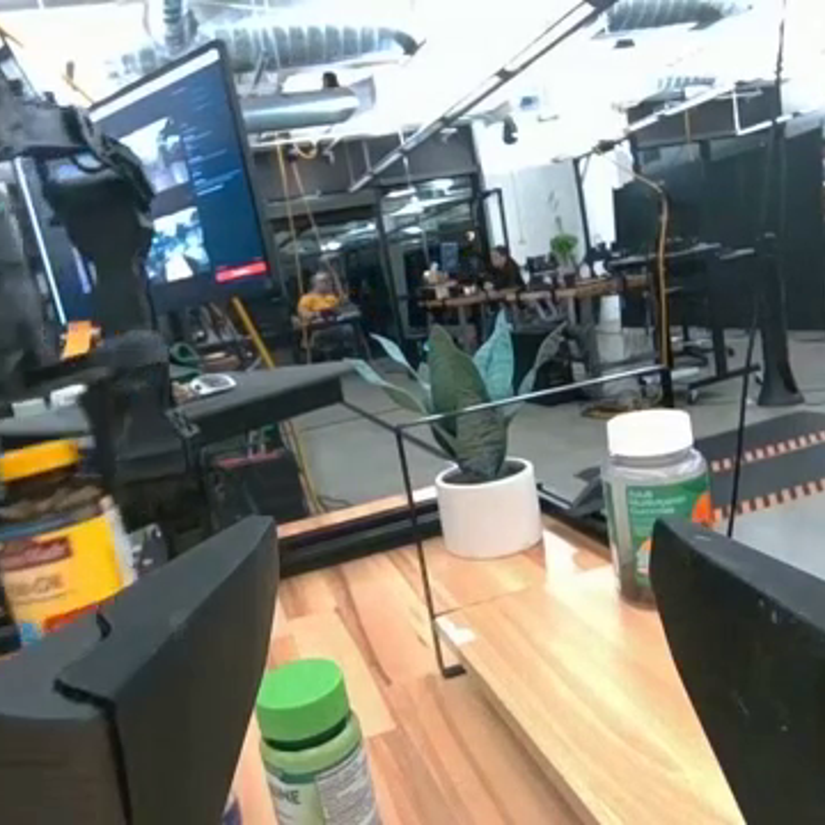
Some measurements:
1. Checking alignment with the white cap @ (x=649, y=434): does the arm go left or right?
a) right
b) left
a
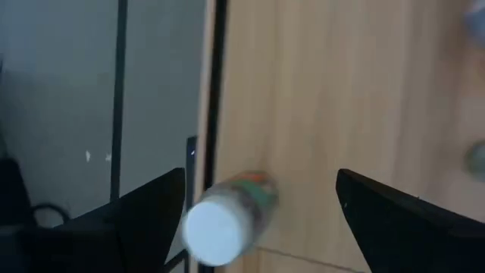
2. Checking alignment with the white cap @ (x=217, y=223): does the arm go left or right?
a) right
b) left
b
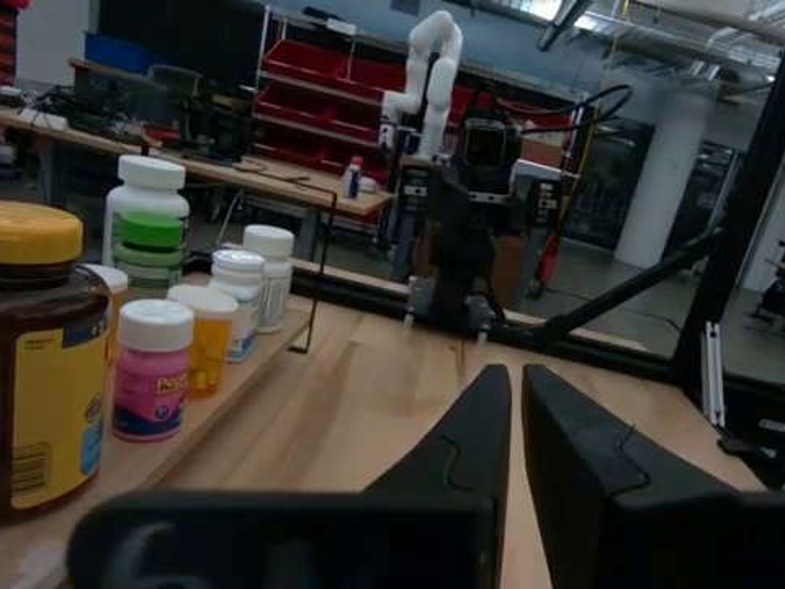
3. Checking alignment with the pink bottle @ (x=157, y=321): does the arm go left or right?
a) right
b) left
b
